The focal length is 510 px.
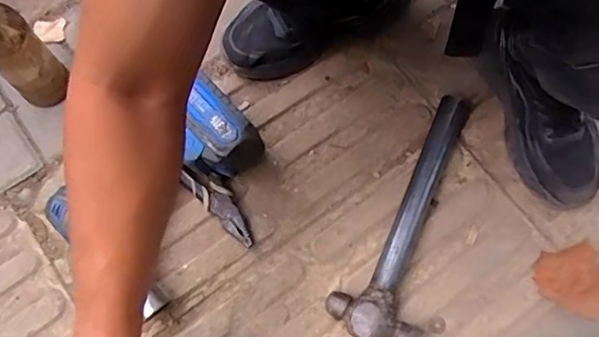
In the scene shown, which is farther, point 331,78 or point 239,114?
point 331,78

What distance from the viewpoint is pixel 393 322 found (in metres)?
0.544

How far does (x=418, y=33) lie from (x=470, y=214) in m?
0.266

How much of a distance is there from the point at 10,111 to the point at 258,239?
0.361 m

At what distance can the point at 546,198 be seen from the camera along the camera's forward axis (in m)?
0.600

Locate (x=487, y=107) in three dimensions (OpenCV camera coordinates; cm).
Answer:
(24.9, -8.1, 66.4)

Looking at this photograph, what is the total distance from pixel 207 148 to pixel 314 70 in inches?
8.13

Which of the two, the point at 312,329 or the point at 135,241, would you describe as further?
the point at 312,329

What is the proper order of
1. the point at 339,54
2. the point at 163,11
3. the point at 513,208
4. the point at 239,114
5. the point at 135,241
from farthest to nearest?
the point at 339,54 > the point at 513,208 > the point at 239,114 > the point at 135,241 > the point at 163,11

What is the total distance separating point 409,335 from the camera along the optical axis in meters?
0.536

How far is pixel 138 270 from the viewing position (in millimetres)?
400

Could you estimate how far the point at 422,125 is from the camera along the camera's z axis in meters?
0.662

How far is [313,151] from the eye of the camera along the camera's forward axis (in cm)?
65.0

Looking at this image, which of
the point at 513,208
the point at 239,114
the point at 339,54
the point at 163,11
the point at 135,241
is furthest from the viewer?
the point at 339,54

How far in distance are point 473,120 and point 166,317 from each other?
452 mm

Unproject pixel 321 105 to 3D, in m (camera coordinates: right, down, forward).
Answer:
(0.029, -0.083, 0.669)

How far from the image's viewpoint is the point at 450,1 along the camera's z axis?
0.720 meters

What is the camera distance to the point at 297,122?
0.663 m

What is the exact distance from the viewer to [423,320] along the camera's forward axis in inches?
22.50

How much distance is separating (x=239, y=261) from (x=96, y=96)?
0.303 metres

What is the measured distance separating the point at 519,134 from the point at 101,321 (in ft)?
1.653

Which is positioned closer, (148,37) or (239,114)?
(148,37)

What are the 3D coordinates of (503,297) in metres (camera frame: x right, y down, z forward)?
(0.238, 0.150, 0.582)
